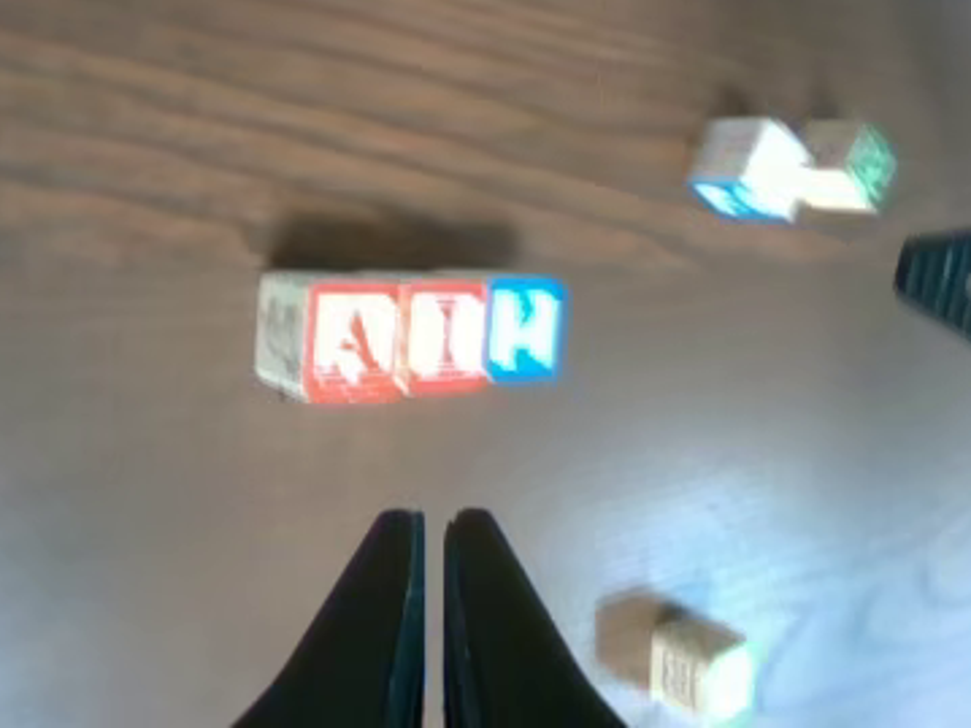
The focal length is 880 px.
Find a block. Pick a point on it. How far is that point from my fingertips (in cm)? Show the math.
Where the fingertips would meet: at (421, 553), depth ≈ 9.5 cm
Block: at (701, 656), depth ≈ 35.4 cm
Ahead = object depth − fingertip depth = 35.4 − 9.5 = 25.9 cm
Right of the fingertips ≈ 11.1 cm
Down from the fingertips ≈ 13.4 cm
Straight-line distance = √(ahead² + right² + down²) = √(25.9² + 11.1² + 13.4²) = 31.2 cm
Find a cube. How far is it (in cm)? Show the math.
Pixel: (750, 163)
Edge pixels: (698, 155), (798, 180)
Apparent size = √((798 − 698)² + (180 − 155)²) = 103 px
True size ≈ 4.0 cm
Depth = focal length × true size / apparent size = 880 × 4.0 / 103 = 34.2 cm
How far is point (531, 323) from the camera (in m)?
0.274
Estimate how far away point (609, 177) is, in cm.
33.5
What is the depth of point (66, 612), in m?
0.226
